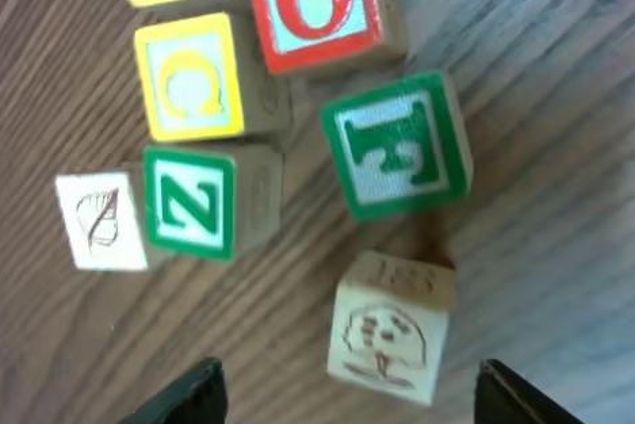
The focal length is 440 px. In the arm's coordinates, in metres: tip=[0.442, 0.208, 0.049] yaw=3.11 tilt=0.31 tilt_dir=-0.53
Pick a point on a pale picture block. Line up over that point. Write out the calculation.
Pale picture block: pixel (385, 335)
Spot straight below the gripper: (372, 327)
Gap right in the picture: about 0.004 m
Gap up in the picture: about -0.001 m
Picture right, in the arm's axes = (cos(yaw), sin(yaw)) = (cos(3.11), sin(3.11)) = (-1.000, 0.032)
Picture up, in the arm's axes = (-sin(yaw), cos(yaw)) = (-0.032, -1.000)
Move = gap right * picture right + gap up * picture up = 0.004 * (-1.000, 0.032) + (-0.001) * (-0.032, -1.000) = (-0.004, 0.001) m
New position = tip + move = (0.442, 0.208) + (-0.004, 0.001) = (0.438, 0.209) m
Distance to move = sqrt((-0.004)^2 + 0.001^2) = 0.004 m
Lined up already (within 0.02 m)? 0.004 < 0.02, so yes
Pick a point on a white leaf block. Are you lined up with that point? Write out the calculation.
White leaf block: pixel (102, 222)
Spot straight below the gripper: (372, 327)
Gap right in the picture: about -0.087 m
Gap up in the picture: about 0.021 m
Picture right, in the arm's axes = (cos(yaw), sin(yaw)) = (cos(3.11), sin(3.11)) = (-1.000, 0.032)
Picture up, in the arm's axes = (-sin(yaw), cos(yaw)) = (-0.032, -1.000)
Move = gap right * picture right + gap up * picture up = -0.087 * (-1.000, 0.032) + 0.021 * (-0.032, -1.000) = (0.086, -0.024) m
New position = tip + move = (0.442, 0.208) + (0.086, -0.024) = (0.528, 0.184) m
Distance to move = sqrt(0.086^2 + (-0.024)^2) = 0.089 m
Lined up (within 0.02 m)? 0.089 >= 0.02, so no
